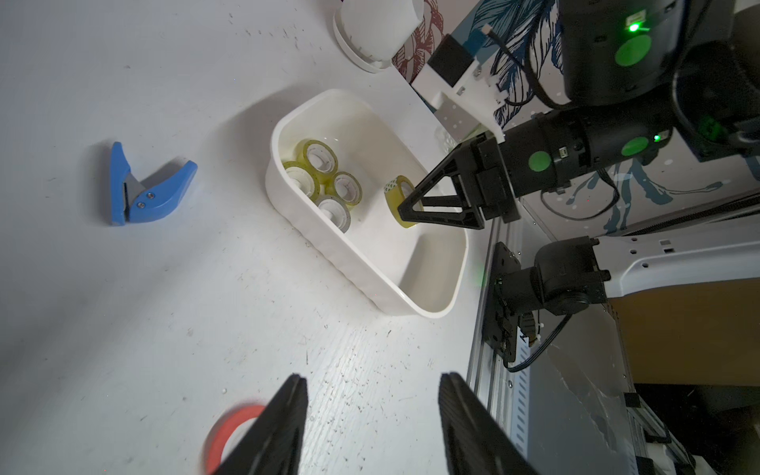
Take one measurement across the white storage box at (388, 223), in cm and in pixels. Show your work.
True span ≈ 24.4 cm
Edge pixels: (283, 118), (457, 292)
Apparent span = √((457 − 283)² + (292 − 118)²) = 246 px
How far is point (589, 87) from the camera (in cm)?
17.5
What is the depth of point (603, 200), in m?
0.623
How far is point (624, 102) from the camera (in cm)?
18.0
